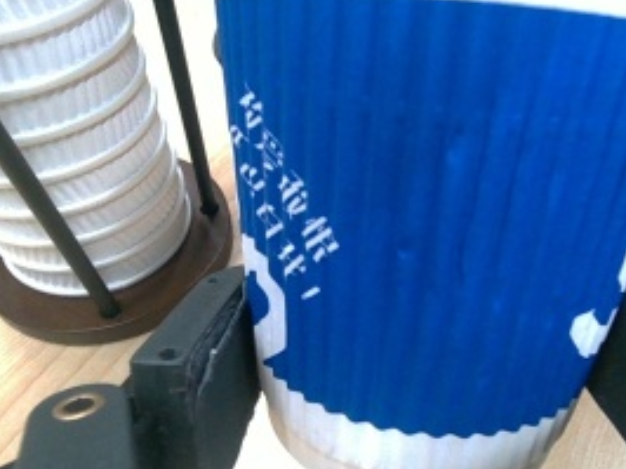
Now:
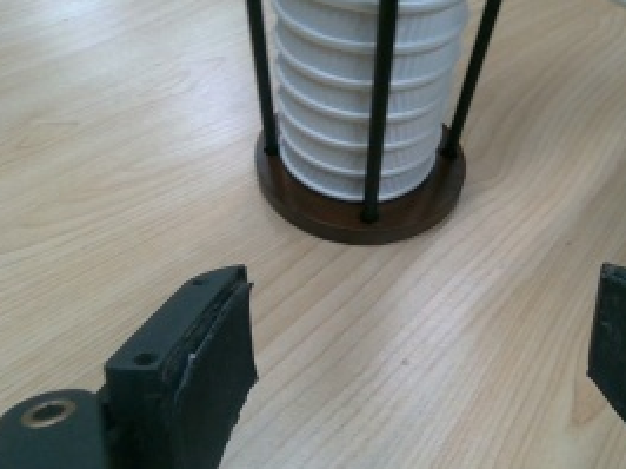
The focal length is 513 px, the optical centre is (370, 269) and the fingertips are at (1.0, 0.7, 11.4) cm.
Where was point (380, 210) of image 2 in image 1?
[120, 301]
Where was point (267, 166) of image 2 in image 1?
out of view
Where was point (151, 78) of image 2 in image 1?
out of view
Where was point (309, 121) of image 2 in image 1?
[12, 230]
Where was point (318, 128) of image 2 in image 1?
[24, 234]
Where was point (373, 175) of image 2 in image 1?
[92, 268]
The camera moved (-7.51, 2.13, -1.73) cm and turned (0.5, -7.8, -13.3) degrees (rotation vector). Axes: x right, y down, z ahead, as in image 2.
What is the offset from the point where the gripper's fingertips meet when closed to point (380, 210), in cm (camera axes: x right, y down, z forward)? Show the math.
Match in image 1: (120, 301)
Lens distortion: small
Without the rotation = (120, 301) rotated by (-0.5, 7.8, 13.3) degrees = (200, 256)
Parallax in x = 200 - 380 = -180 px
Pixels from centre = 200 - 370 = -170 px
Depth = (focal length × move right - pixels from centre × move ahead) / parallax = (513 × (-7.51) - (-170) × (-1.73)) / (-180) = (-3852.63 - 294.1) / (-180) = -4146.73 / (-180) = 23.0 cm
Right of the camera = (x - centre x) × depth / focal length = (380 - 370) × 23.0 / 513 = 0.4 cm
Down from the camera = (y - centre y) × depth / focal length = (210 - 269) × 23.0 / 513 = -2.6 cm
From the fingertips = (right, down, depth) - fingertips = (0.4, -2.6, 23.0) - (1.0, 0.7, 11.4) = (-0.6, -3.3, 11.6) cm
Would closing now pinch that exact spot? no
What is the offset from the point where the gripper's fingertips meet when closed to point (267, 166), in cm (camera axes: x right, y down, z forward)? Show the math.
Match in image 1: out of view, so can't triangulate
Estimated depth ≈ 25.0 cm
Right of the camera = (x - centre x) × depth / focal length = (267 - 370) × 25.0 / 513 = -5.0 cm
Down from the camera = (y - centre y) × depth / focal length = (166 - 269) × 25.0 / 513 = -5.0 cm
From the fingertips = (right, down, depth) - fingertips = (-5.0, -5.0, 25.0) - (1.0, 0.7, 11.4) = (-6.0, -5.7, 13.6) cm
Would closing now pinch that exact spot? no
